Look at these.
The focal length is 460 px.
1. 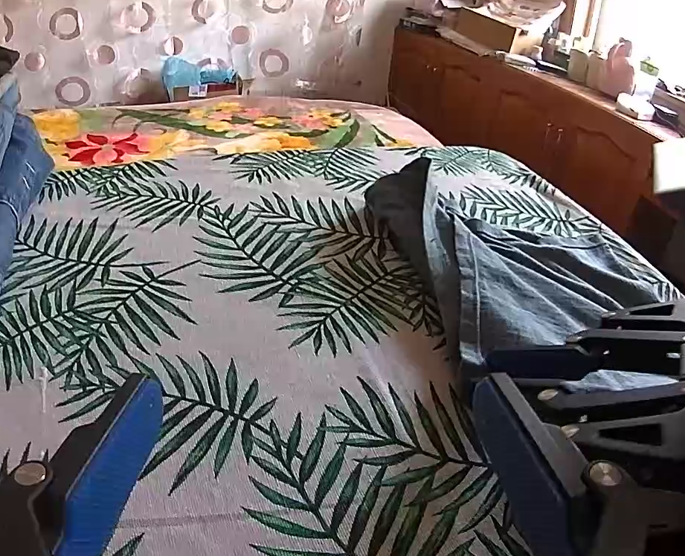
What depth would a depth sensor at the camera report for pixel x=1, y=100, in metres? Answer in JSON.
{"answer_m": 0.250}
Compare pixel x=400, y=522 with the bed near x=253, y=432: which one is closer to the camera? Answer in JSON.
{"answer": "pixel x=400, y=522"}
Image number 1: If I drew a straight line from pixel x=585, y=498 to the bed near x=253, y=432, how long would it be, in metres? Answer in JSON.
{"answer_m": 0.158}
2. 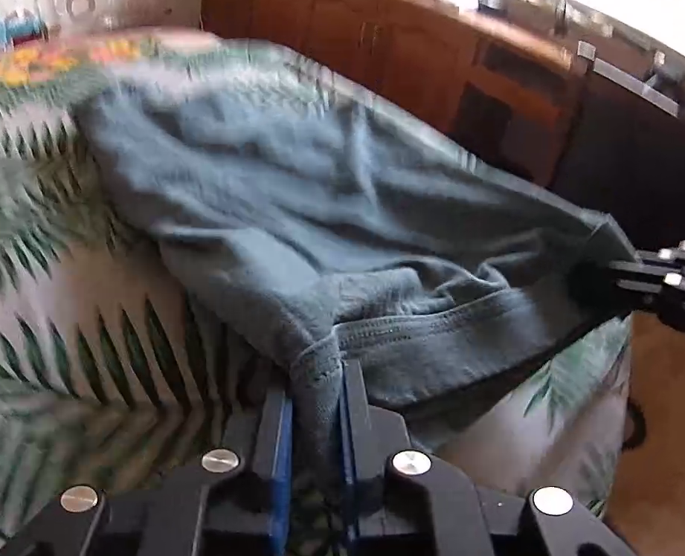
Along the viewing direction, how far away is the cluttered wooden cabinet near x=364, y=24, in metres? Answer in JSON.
{"answer_m": 1.301}
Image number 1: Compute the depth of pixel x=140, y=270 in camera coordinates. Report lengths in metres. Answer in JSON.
{"answer_m": 0.272}
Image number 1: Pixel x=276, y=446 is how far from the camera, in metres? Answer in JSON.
{"answer_m": 0.193}
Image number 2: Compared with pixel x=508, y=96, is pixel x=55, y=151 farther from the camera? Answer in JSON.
{"answer": false}
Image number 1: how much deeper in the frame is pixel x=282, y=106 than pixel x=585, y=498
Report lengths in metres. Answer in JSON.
{"answer_m": 1.249}
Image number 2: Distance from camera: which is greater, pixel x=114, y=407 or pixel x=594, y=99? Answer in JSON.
{"answer": "pixel x=594, y=99"}
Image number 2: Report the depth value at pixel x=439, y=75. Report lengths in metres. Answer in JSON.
{"answer_m": 1.212}
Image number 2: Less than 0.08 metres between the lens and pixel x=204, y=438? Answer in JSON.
{"answer": false}
